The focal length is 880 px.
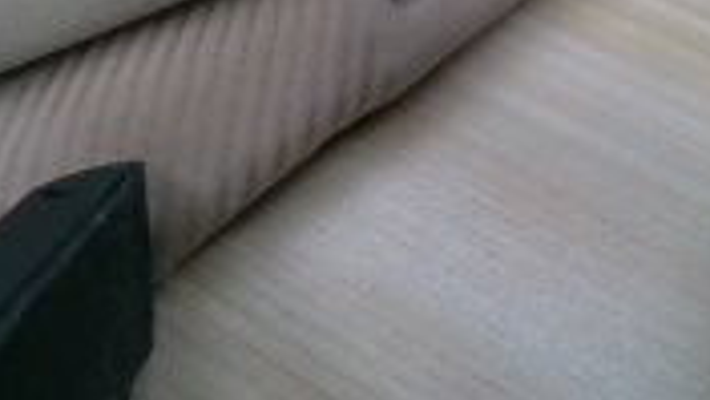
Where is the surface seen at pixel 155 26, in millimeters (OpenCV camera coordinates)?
(-23, -20, 100)

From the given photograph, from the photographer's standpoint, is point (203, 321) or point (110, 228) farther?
point (203, 321)

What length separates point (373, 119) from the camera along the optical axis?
0.394ft

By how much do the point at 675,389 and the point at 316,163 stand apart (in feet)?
0.173

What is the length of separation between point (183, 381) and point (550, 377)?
0.142 feet

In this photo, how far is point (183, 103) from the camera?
0.097 m

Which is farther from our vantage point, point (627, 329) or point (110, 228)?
point (627, 329)

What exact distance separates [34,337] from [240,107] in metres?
0.040

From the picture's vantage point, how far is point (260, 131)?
0.347 feet

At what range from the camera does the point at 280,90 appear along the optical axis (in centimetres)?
11.0

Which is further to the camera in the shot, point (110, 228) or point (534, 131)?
point (534, 131)

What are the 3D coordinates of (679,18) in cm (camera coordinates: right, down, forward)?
(4.8, -2.7, 12.5)

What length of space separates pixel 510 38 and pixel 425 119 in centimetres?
1.8

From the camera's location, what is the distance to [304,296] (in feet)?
0.359

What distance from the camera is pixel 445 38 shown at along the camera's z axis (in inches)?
4.65

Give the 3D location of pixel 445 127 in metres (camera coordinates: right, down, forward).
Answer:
(0.012, -0.010, 0.119)

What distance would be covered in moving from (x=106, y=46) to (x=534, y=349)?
0.061m

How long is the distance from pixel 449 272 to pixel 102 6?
5.2 centimetres

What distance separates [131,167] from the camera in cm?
8.8

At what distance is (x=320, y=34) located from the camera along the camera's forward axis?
11.3cm

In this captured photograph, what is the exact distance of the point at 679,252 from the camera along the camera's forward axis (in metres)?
0.110
